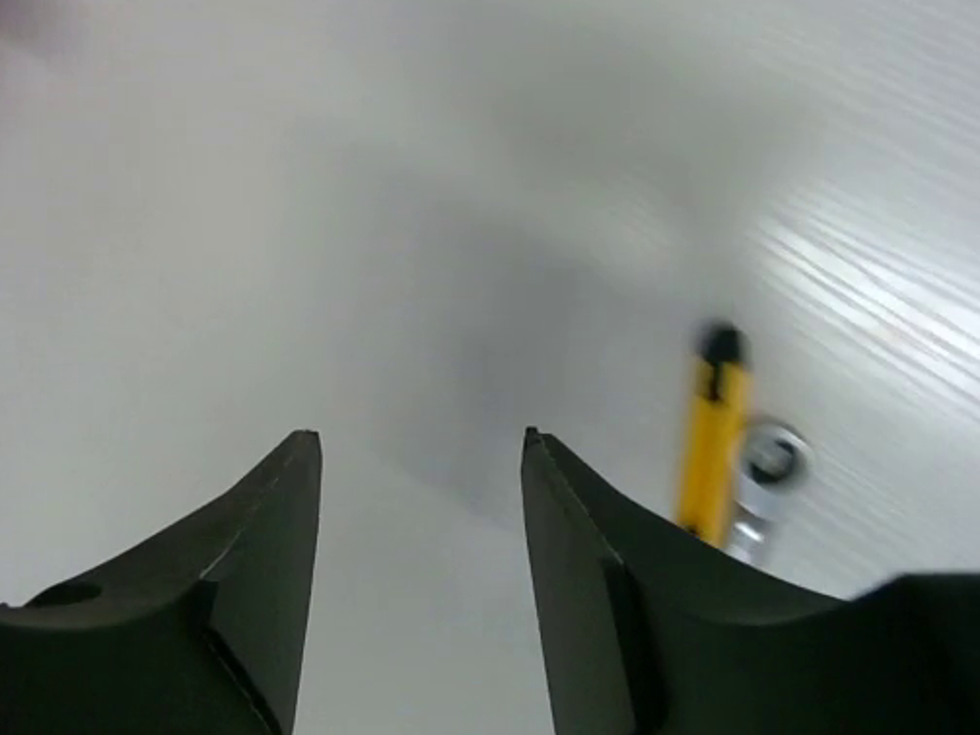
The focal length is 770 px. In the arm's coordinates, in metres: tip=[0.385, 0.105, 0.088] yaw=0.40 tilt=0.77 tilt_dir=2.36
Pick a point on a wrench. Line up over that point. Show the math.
Wrench: pixel (763, 461)
Spot straight below the gripper: (532, 361)
Error right in the image ≈ 0.069 m
Error up in the image ≈ -0.026 m
Image right, in the arm's axes = (cos(yaw), sin(yaw)) = (cos(0.40), sin(0.40)) = (0.921, 0.389)
Image up, in the arm's axes = (-sin(yaw), cos(yaw)) = (-0.389, 0.921)
Move = error right × image right + error up × image up = 0.069 × (0.921, 0.389) + (-0.026) × (-0.389, 0.921) = (0.074, 0.003) m
Goal = tip + move = (0.385, 0.105) + (0.074, 0.003) = (0.459, 0.108) m
Length of the move = √(0.074² + 0.003²) = 0.074 m
Lined up already (within 0.02 m)? 0.074 ≥ 0.02, so no
